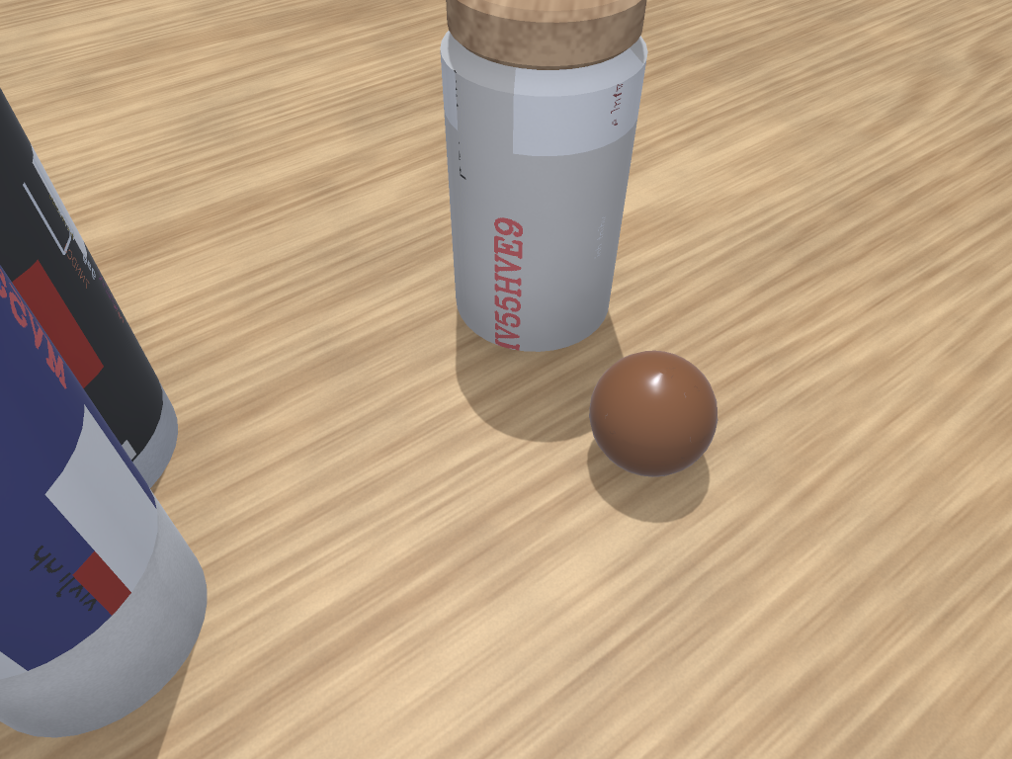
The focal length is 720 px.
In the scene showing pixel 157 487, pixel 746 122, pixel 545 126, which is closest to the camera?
pixel 545 126

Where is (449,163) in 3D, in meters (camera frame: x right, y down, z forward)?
(-0.018, -0.069, 0.230)

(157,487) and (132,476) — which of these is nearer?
(132,476)

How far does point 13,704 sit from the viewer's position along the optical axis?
0.162 meters

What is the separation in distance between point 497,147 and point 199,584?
0.150 meters

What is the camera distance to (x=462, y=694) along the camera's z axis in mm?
189

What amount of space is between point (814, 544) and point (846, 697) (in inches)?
1.78

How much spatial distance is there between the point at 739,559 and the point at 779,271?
5.57 inches

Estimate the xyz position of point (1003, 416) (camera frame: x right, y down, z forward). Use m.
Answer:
(0.176, 0.013, 0.252)

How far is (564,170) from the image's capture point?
207 millimetres

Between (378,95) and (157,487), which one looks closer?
(157,487)

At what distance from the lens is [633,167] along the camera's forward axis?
14.02 inches

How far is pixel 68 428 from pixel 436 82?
13.07 inches

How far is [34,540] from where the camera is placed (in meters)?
0.135

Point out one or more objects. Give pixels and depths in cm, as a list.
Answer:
- ball (653,413): 20.7 cm

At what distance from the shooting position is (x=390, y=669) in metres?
0.193

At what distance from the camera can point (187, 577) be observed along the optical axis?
192 millimetres

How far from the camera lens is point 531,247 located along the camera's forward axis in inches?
8.97
